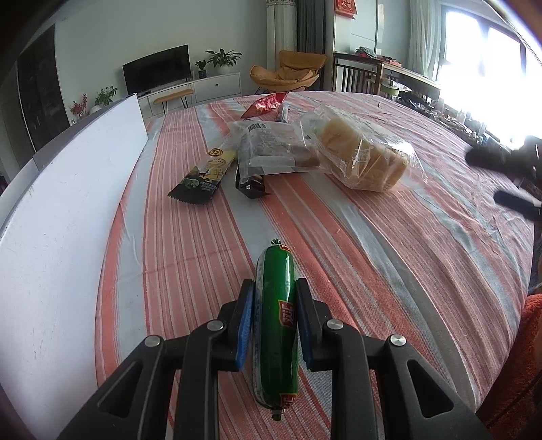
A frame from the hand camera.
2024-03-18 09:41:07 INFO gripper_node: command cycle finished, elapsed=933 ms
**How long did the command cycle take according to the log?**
The command cycle took 933 ms.

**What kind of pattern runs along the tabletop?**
Stripes

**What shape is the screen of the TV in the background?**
Rectangular

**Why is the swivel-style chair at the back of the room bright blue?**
The chair at the back isn't blue; it's an orange-brown colour.

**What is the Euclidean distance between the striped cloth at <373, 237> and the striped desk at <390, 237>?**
distance from the striped cloth at <373, 237> to the striped desk at <390, 237> is roughly 1.8 centimeters

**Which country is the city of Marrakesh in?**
Marrakesh is in Morocco.

